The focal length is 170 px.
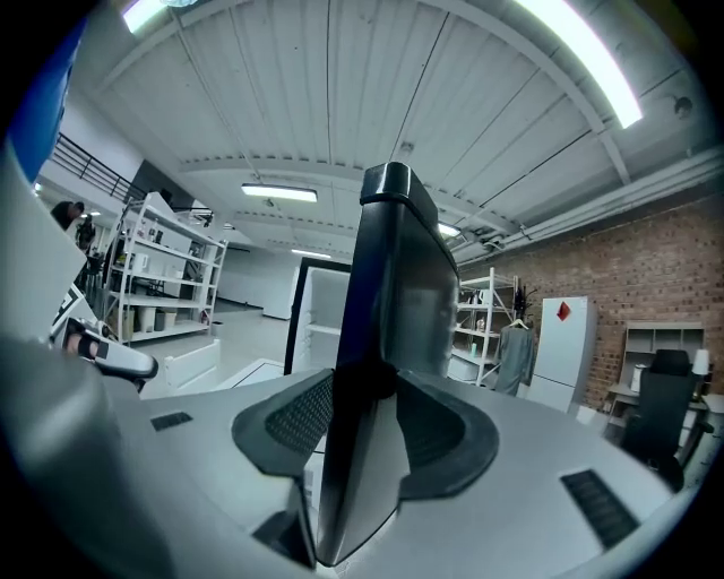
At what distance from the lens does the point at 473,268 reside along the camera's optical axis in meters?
3.428

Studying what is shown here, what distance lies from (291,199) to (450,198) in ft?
9.109

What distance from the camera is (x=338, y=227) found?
12.835 feet

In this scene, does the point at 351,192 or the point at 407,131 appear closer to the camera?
the point at 407,131

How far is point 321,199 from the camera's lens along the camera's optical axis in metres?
2.860

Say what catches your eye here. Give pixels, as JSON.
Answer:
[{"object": "fridge door", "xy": [562, 342]}]

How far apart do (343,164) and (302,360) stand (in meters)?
2.376

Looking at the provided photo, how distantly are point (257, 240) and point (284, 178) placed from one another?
111.88 inches

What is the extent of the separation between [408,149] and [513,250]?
2489 mm

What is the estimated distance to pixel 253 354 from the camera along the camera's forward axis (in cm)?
263.4

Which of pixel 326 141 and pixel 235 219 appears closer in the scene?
pixel 326 141

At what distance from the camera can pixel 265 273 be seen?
182.39 inches

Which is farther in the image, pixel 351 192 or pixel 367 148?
pixel 351 192

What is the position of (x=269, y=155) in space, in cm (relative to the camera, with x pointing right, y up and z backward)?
(-129.0, 182.0, -181.3)

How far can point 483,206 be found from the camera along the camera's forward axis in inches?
85.34

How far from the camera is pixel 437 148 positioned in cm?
146.3

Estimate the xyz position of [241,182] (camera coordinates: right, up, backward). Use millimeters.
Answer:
(-2187, 1889, -2375)

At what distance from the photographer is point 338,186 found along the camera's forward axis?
2.420 meters
